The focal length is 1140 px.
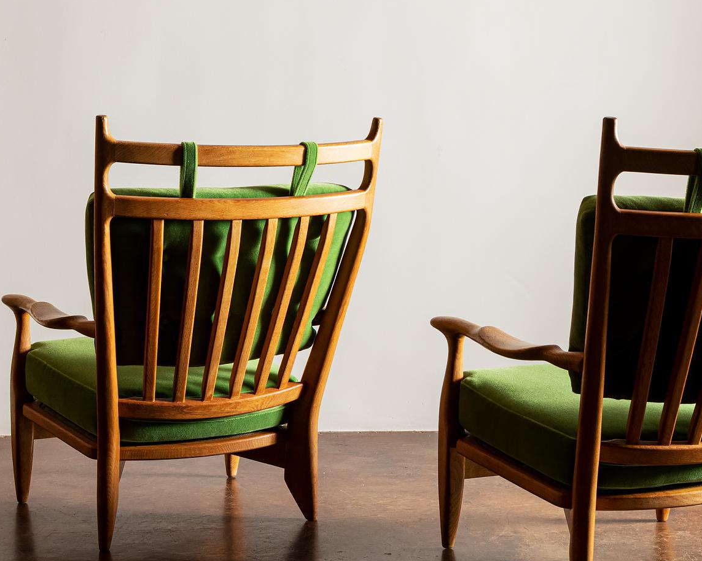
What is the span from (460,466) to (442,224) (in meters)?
1.42

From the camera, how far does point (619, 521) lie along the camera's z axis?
10.2 feet

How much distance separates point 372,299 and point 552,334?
69 centimetres

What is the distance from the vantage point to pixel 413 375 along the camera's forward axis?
4.13 meters

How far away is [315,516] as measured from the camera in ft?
10.1

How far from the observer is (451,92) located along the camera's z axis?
4018 millimetres

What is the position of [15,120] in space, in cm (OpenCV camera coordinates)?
(-111, -53, 380)

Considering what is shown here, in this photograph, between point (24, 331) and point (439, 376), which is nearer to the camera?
point (24, 331)

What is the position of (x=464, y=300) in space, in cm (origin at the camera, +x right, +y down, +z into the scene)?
(41, 7, 413)

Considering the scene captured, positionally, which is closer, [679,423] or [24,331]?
[679,423]

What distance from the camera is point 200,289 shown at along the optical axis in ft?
8.60

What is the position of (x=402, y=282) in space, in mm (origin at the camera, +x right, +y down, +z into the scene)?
(186, 5, 4087)

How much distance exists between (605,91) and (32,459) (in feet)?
7.64

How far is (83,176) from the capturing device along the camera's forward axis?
12.6 feet

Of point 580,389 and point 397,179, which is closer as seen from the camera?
point 580,389

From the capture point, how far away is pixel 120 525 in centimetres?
302

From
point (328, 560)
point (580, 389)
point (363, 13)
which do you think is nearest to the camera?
point (580, 389)

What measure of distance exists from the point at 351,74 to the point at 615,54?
3.13 feet

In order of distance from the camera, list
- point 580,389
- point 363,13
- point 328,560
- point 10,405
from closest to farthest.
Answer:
point 580,389
point 328,560
point 10,405
point 363,13

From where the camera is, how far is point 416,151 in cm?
403

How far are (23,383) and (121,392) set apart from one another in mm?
543

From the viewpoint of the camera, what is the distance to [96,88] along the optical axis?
3.84 meters

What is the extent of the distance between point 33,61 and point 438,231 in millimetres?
1501
